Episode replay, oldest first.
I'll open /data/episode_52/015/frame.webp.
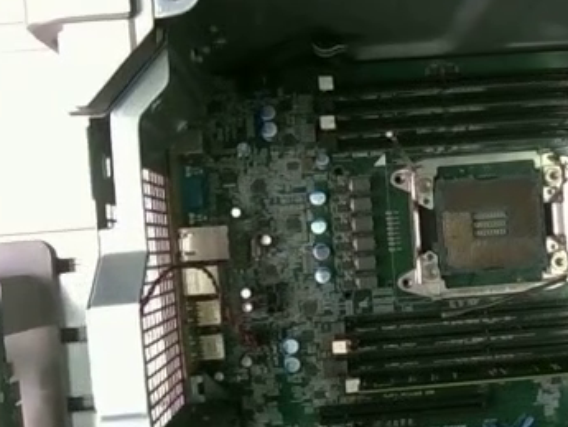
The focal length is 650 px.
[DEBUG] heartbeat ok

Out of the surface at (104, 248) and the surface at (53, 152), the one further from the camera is the surface at (53, 152).
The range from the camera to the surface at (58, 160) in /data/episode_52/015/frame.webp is 381 mm.
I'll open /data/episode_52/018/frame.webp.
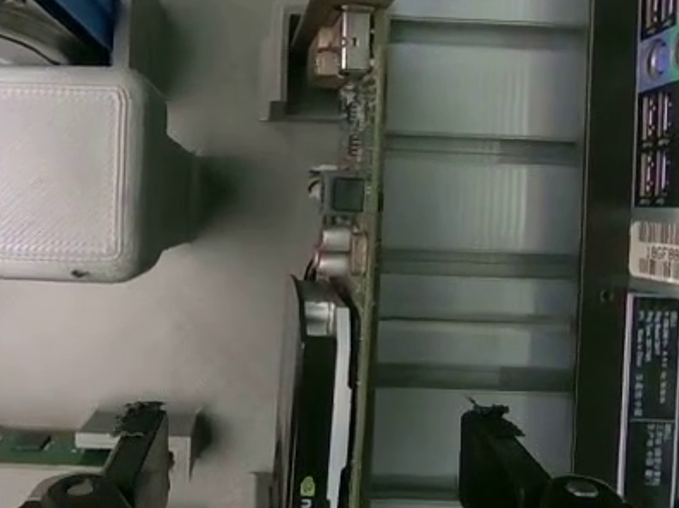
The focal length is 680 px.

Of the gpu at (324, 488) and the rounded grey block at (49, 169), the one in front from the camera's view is the rounded grey block.
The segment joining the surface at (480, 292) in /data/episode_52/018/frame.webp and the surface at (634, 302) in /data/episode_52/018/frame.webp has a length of 49 mm.
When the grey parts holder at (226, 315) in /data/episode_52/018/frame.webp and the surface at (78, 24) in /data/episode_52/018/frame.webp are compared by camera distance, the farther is the grey parts holder at (226, 315) in /data/episode_52/018/frame.webp.
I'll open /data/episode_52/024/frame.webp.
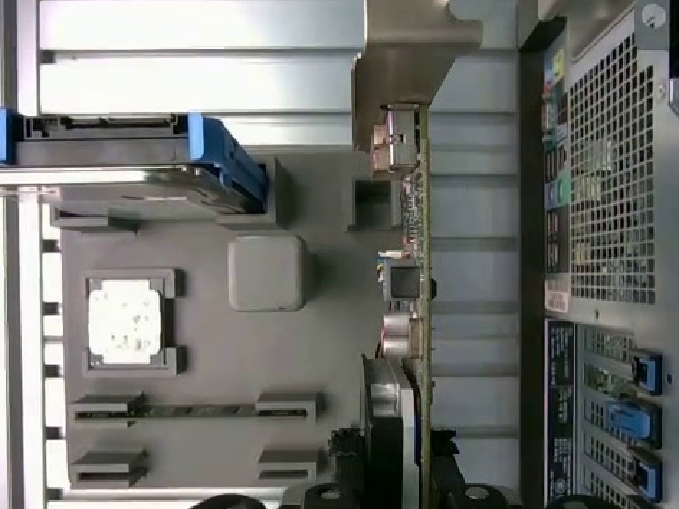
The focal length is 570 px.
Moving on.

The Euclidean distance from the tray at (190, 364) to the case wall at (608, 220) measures 253 mm.
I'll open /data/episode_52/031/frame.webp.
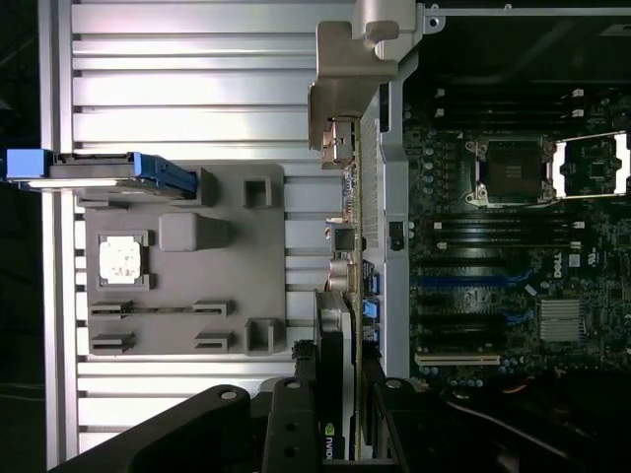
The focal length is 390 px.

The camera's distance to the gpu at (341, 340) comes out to 133 mm.
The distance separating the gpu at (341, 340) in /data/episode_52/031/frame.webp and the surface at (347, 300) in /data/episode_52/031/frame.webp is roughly 22 mm.
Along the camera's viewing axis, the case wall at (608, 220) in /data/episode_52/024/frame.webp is 253 mm out.
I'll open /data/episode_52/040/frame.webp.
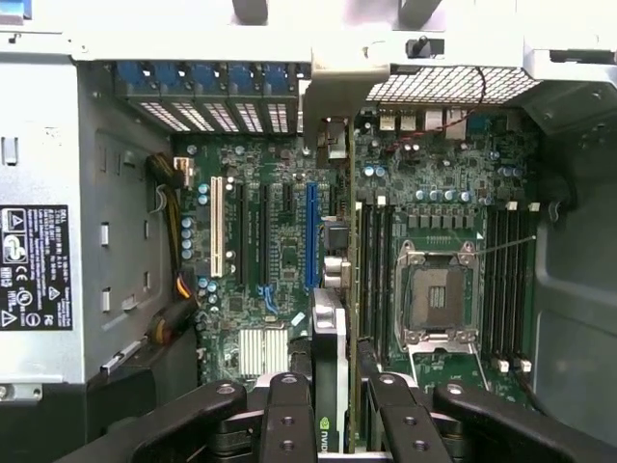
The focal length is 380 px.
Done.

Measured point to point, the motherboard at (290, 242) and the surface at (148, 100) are 162 mm apart.
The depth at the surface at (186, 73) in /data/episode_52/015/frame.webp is 258 mm.
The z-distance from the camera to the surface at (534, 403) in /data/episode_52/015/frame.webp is 338 mm.
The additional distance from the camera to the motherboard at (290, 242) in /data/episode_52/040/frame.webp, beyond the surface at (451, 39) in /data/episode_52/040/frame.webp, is 151 mm.
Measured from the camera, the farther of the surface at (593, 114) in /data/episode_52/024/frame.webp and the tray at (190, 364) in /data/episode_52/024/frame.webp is the tray at (190, 364) in /data/episode_52/024/frame.webp.
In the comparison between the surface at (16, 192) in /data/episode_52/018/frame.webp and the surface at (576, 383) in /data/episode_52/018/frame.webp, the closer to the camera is the surface at (16, 192) in /data/episode_52/018/frame.webp.
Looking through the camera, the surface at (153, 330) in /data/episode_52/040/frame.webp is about 271 mm away.
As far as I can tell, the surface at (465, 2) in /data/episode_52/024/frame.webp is 361 mm from the camera.
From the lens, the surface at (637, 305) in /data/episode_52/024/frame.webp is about 223 mm away.
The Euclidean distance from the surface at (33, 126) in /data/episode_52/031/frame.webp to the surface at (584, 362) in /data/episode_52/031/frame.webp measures 1571 mm.
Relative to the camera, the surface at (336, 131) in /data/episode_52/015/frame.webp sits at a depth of 345 mm.
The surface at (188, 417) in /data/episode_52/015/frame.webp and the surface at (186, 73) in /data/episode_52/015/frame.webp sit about 160 mm from each other.
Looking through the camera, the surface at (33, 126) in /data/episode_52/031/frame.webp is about 1265 mm away.
